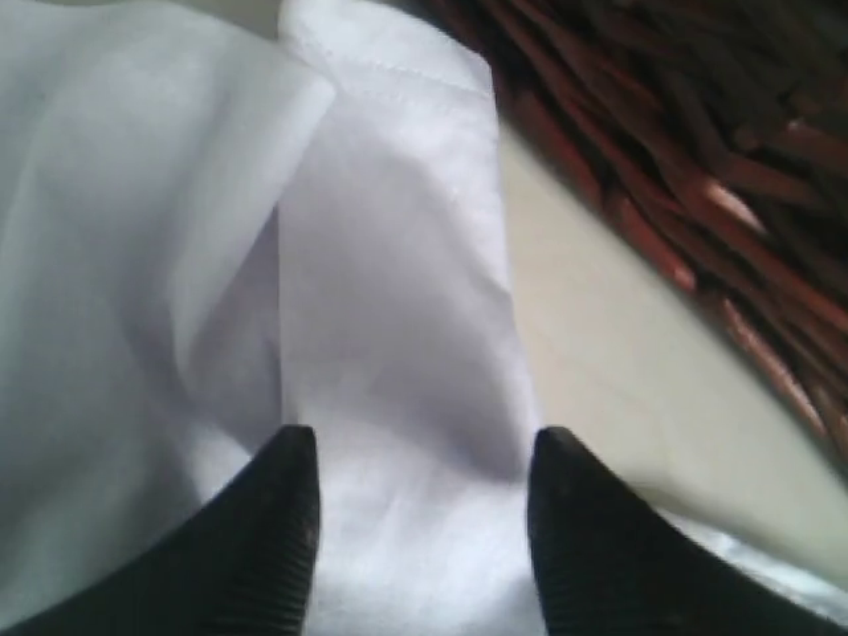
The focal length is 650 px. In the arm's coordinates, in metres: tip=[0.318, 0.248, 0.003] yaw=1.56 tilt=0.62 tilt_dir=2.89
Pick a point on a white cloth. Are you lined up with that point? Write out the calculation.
White cloth: at (180, 318)
Going straight down, the gripper lands at: (410, 472)
Error right in the picture ≈ -0.048 m
Error up in the picture ≈ 0.029 m
Picture right, in the arm's axes = (cos(yaw), sin(yaw)) = (cos(1.56), sin(1.56)) = (0.011, 1.000)
Picture up, in the arm's axes = (-sin(yaw), cos(yaw)) = (-1.000, 0.011)
Move = error right × picture right + error up × picture up = -0.048 × (0.011, 1.000) + 0.029 × (-1.000, 0.011) = (-0.030, -0.048) m
Target = tip + move = (0.318, 0.248) + (-0.030, -0.048) = (0.288, 0.200) m
Length of the move = √((-0.030)² + (-0.048)²) = 0.057 m
Lined up (within 0.02 m)? 0.057 ≥ 0.02, so no
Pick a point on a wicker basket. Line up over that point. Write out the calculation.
Wicker basket: at (690, 115)
Going straight down, the gripper lands at: (410, 472)
Error right in the picture ≈ 0.048 m
Error up in the picture ≈ 0.070 m
Picture right, in the arm's axes = (cos(yaw), sin(yaw)) = (cos(1.56), sin(1.56)) = (0.011, 1.000)
Picture up, in the arm's axes = (-sin(yaw), cos(yaw)) = (-1.000, 0.011)
Move = error right × picture right + error up × picture up = 0.048 × (0.011, 1.000) + 0.070 × (-1.000, 0.011) = (-0.069, 0.049) m
Target = tip + move = (0.318, 0.248) + (-0.069, 0.049) = (0.249, 0.297) m
Length of the move = √((-0.069)² + 0.049²) = 0.085 m
Already lined up (within 0.02 m)? 0.085 ≥ 0.02, so no
